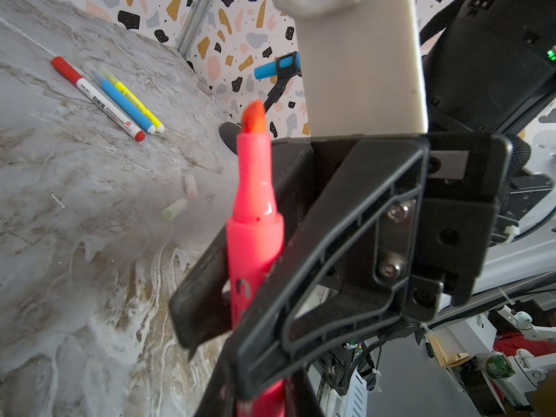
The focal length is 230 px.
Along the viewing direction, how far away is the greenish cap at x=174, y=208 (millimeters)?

309

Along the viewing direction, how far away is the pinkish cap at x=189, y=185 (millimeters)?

368

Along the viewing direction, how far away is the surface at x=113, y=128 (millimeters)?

327

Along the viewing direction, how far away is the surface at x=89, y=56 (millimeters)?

382

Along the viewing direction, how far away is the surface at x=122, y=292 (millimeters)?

213

